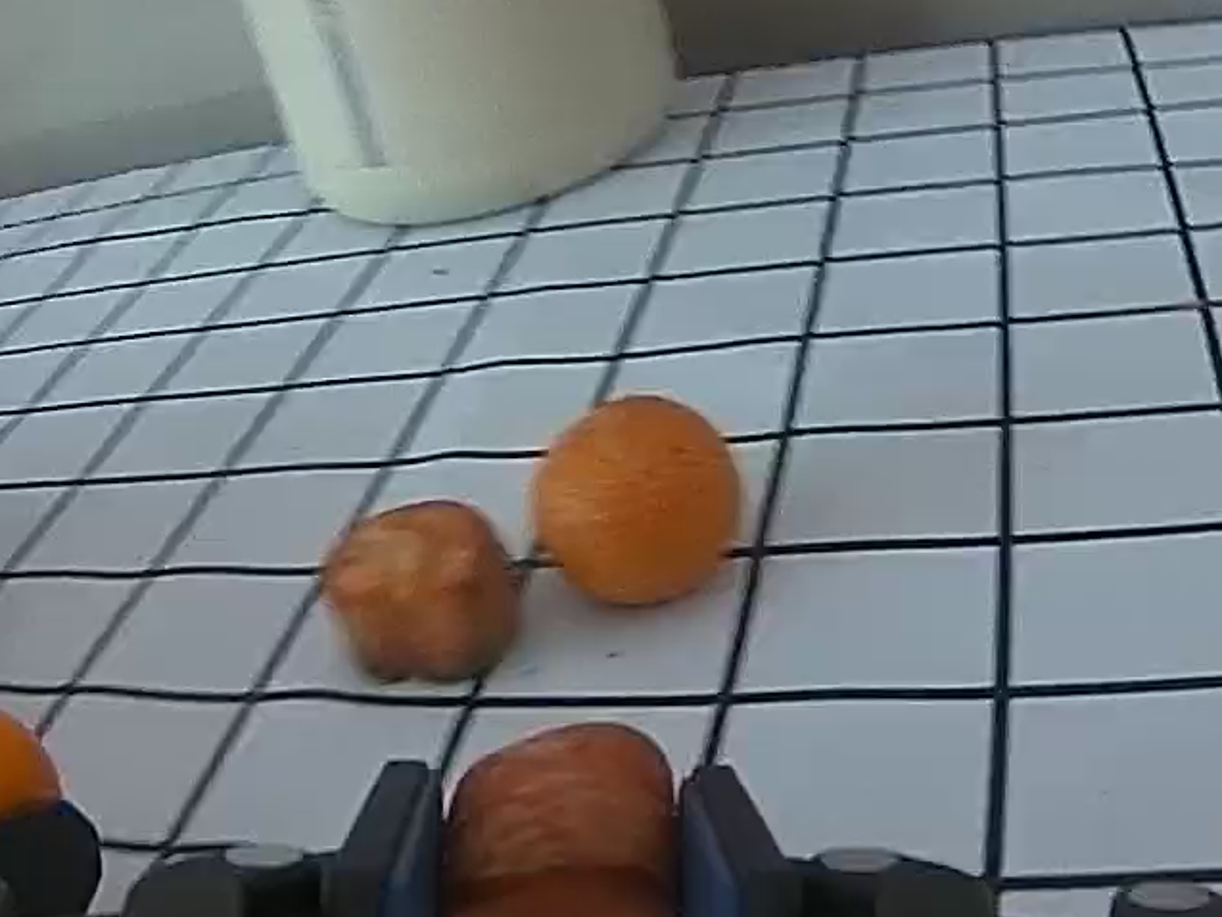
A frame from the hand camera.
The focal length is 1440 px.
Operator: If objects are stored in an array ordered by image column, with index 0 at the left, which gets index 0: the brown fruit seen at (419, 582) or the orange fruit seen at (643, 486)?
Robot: the brown fruit
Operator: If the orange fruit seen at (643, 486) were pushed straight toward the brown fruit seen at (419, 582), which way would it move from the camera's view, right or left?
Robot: left
